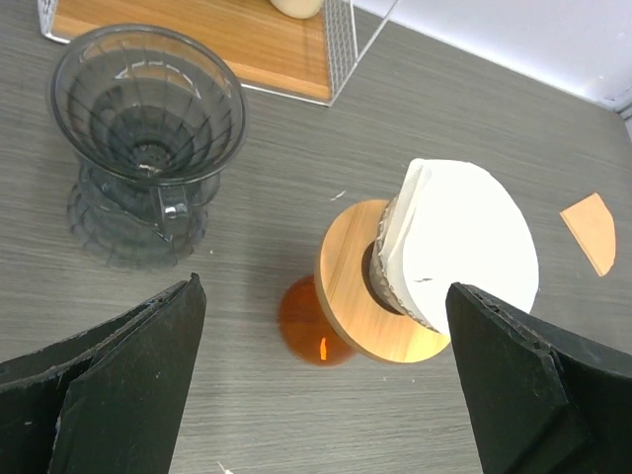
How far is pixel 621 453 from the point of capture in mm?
61

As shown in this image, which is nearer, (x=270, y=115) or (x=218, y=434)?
(x=218, y=434)

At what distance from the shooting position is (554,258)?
1.970ft

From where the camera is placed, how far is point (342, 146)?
517 millimetres

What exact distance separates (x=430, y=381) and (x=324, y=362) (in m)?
0.129

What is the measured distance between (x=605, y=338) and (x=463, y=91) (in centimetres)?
42.2

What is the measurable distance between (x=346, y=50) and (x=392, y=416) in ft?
1.320

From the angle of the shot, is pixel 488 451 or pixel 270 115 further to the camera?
pixel 270 115

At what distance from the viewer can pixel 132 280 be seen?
369 mm

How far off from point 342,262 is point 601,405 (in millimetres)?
228

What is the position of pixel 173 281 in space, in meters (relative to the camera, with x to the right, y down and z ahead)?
(-0.125, 0.040, 0.381)

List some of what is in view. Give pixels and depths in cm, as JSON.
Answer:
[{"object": "filter", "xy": [471, 237], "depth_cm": 23.5}]

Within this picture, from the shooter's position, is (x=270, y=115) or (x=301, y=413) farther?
(x=270, y=115)

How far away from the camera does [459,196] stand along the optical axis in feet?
0.785

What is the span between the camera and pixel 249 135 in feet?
1.541

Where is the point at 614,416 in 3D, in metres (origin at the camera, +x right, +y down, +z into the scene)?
(0.044, 0.026, 0.060)

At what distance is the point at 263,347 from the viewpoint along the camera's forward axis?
15.38 inches

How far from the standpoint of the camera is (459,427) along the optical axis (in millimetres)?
439
